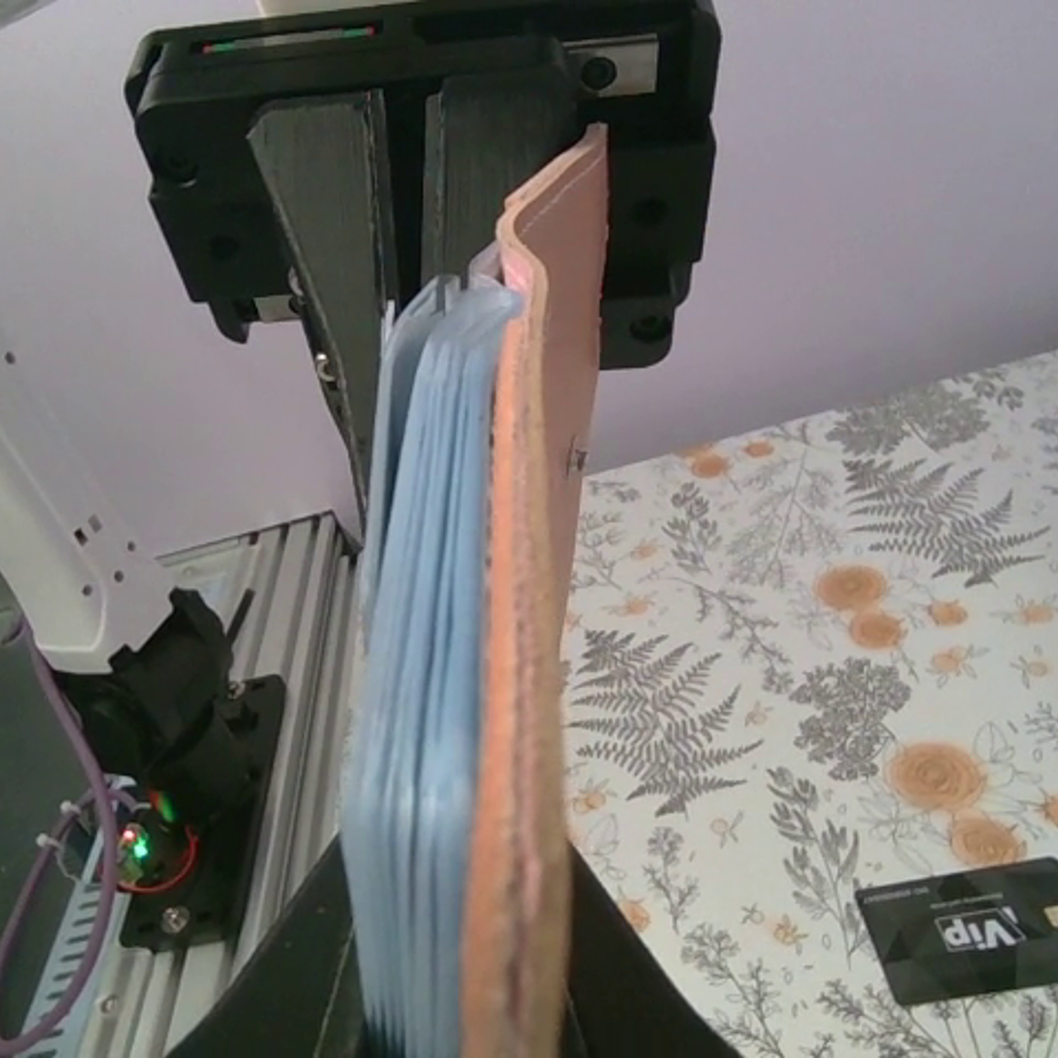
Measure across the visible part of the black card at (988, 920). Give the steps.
Physical size ≈ 5.0 cm
Opposite edges: (980, 871), (1000, 991)
Size in pixels = √((1000 − 980)² + (991 − 871)²) = 122 px
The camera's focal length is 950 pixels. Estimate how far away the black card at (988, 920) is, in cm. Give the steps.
Depth = focal length × physical size / size in pixels = 950 × 5.0 / 122 = 38.9 cm
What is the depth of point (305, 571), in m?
0.776
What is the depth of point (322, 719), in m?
0.628
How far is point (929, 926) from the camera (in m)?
0.397
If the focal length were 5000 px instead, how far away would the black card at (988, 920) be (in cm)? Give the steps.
Depth = focal length × physical size / size in pixels = 5000 × 5.0 / 122 = 204.9 cm
